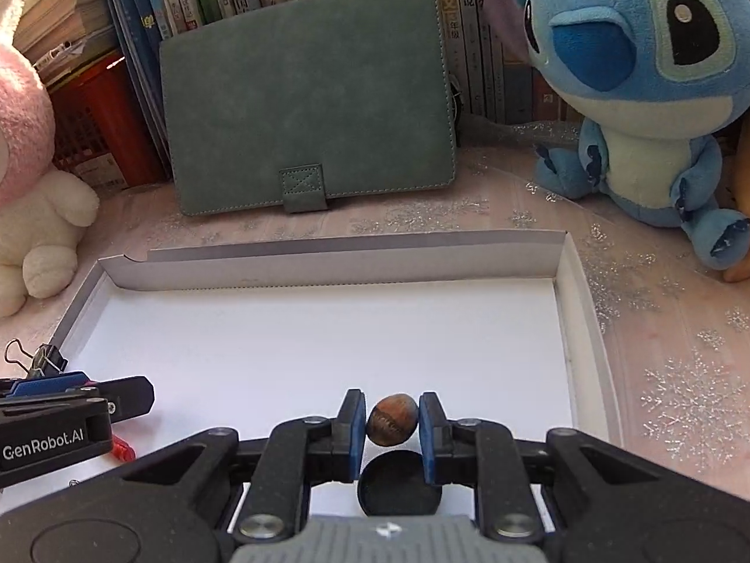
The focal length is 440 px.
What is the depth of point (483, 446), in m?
0.084
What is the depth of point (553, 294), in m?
0.216
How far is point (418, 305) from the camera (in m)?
0.226
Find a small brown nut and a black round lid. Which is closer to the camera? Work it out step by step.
Small brown nut: pixel (391, 419), depth ≈ 12.8 cm
Black round lid: pixel (399, 483), depth ≈ 16.1 cm
Compare the depths: 12.8 < 16.1
Answer: small brown nut
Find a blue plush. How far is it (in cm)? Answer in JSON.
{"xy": [641, 76], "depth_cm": 16.0}
